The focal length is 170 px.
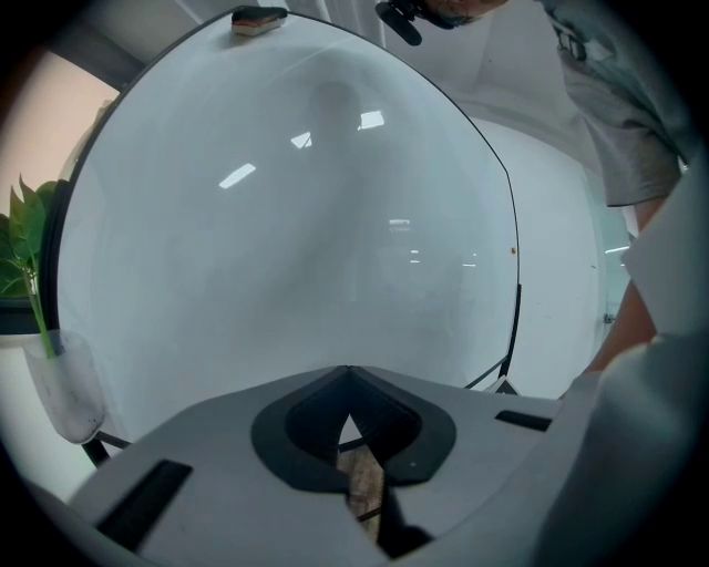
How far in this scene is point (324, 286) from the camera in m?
0.169

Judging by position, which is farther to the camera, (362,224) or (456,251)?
(456,251)

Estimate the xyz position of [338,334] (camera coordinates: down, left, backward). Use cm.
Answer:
(5.8, 1.7, -18.3)

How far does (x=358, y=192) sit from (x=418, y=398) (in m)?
0.199

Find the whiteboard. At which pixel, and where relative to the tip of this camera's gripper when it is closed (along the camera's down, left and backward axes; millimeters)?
(299, 223), offset (-113, 61, -44)

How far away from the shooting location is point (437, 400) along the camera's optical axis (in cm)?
6.1

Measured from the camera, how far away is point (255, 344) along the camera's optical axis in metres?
0.142

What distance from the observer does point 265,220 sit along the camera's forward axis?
139 millimetres

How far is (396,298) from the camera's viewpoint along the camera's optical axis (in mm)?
217

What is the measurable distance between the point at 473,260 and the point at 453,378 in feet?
0.918

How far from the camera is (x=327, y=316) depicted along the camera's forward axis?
0.174 metres

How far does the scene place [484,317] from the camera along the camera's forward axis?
37.3 cm

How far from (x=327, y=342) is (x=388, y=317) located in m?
0.086

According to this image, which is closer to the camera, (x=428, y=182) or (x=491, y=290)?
(x=428, y=182)

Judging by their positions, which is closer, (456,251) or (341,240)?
(341,240)

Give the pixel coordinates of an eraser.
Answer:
(259, 18)

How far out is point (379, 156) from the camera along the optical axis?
18.9 cm

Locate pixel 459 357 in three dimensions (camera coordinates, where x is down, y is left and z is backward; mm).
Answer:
(170, -243, -330)

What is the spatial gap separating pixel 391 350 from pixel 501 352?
0.593 m
